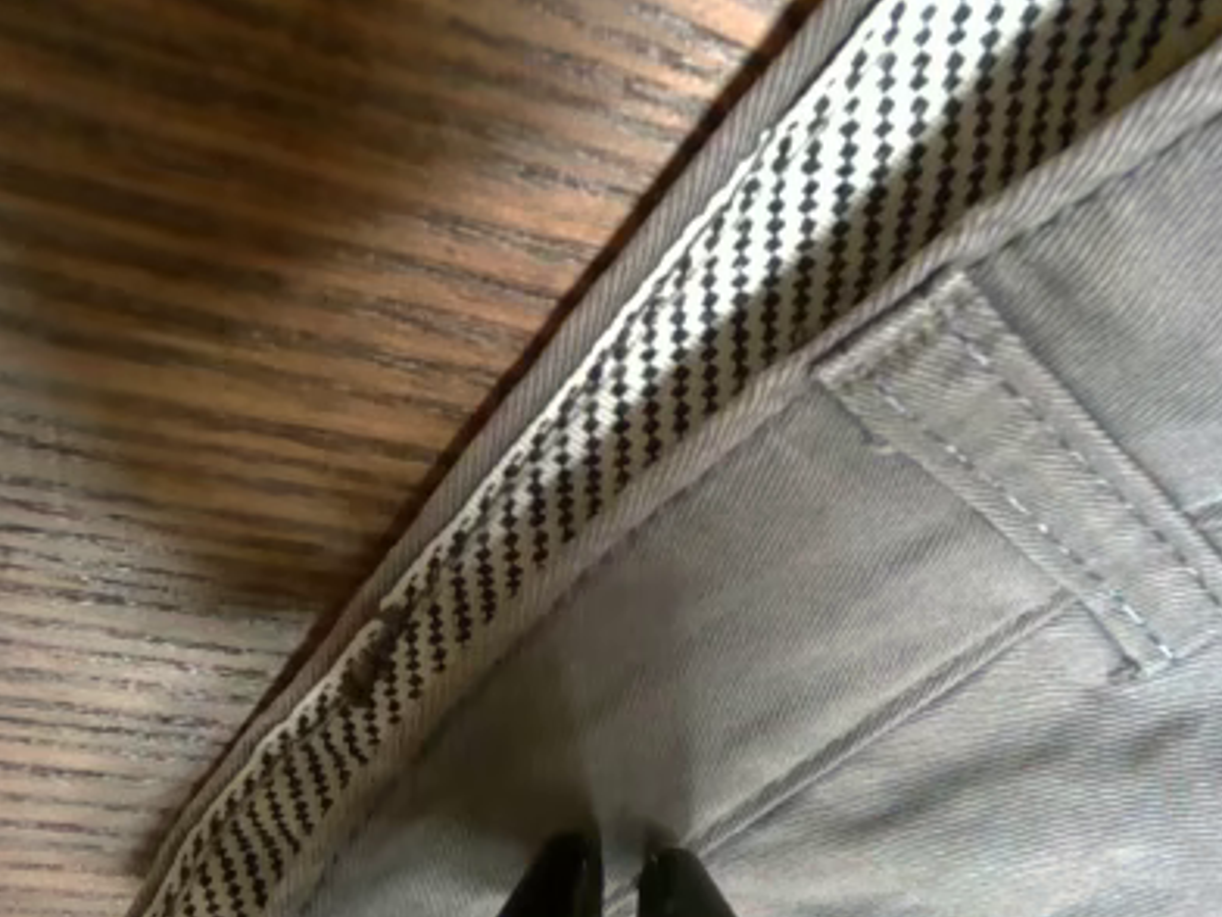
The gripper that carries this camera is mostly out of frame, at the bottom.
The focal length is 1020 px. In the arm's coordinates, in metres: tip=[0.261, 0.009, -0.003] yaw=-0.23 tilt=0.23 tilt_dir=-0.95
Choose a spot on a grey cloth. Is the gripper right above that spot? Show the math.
Grey cloth: at (1083, 653)
Where the gripper would land: (616, 879)
Error right in the picture ≈ 0.041 m
Error up in the picture ≈ 0.023 m
Picture right, in the arm's axes = (cos(yaw), sin(yaw)) = (cos(-0.23), sin(-0.23)) = (0.974, -0.228)
Picture up, in the arm's axes = (-sin(yaw), cos(yaw)) = (0.228, 0.974)
Move = error right · picture right + error up · picture up = 0.041 · (0.974, -0.228) + 0.023 · (0.228, 0.974) = (0.045, 0.013) m
Target = tip + move = (0.261, 0.009) + (0.045, 0.013) = (0.306, 0.022) m
Distance to move = √(0.045² + 0.013²) = 0.047 m
Lined up (within 0.02 m)? 0.047 ≥ 0.02, so no
